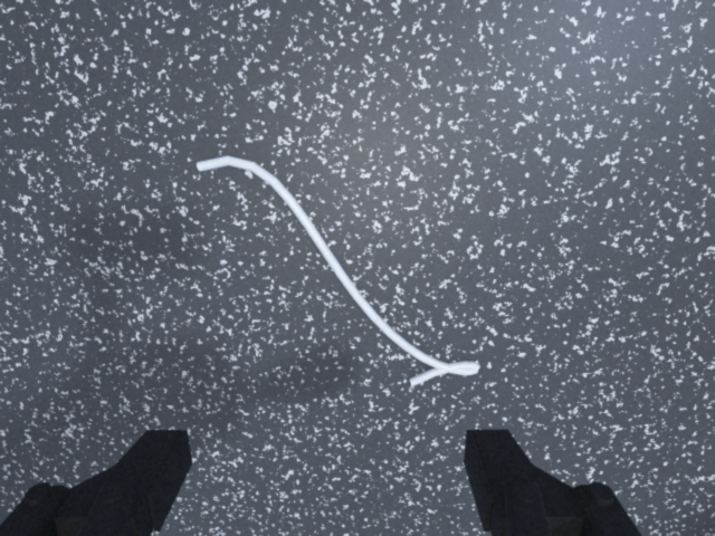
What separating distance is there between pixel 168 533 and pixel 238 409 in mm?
102

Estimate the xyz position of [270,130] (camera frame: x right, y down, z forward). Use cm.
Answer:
(-3.8, -6.1, 19.9)

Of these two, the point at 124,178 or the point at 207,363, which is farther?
the point at 207,363

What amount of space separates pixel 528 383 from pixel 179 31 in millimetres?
229

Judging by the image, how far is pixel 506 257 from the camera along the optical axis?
0.21 meters

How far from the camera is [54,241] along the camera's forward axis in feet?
0.72

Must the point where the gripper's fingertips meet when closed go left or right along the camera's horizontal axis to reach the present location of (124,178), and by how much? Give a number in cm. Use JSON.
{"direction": "left", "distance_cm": 10.0}

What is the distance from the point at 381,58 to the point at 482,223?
0.274 feet

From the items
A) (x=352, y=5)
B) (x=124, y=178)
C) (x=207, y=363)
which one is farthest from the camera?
(x=207, y=363)

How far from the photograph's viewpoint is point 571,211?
0.661 feet

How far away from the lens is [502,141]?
7.66 inches

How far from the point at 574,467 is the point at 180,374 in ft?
0.71

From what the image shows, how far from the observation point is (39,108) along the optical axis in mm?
202

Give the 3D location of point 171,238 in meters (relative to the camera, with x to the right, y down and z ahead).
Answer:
(-0.089, -0.014, 0.217)

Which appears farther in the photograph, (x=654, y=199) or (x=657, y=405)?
(x=657, y=405)

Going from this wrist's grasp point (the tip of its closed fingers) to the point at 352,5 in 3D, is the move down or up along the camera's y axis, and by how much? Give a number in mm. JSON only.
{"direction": "up", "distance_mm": 151}

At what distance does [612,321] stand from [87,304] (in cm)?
26.0

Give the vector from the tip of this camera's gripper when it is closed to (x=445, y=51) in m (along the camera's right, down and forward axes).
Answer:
(0.044, -0.134, 0.072)

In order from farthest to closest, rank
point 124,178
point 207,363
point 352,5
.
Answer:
point 207,363 > point 124,178 > point 352,5

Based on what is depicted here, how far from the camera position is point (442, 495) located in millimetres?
252

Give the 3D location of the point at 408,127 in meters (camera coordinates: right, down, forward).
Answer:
(0.022, -0.061, 0.195)

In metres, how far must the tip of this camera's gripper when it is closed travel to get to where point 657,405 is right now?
0.20

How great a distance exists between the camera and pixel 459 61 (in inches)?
7.34

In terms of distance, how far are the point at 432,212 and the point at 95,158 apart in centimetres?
15.7

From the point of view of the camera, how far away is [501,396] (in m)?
0.23

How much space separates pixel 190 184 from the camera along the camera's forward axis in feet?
0.68
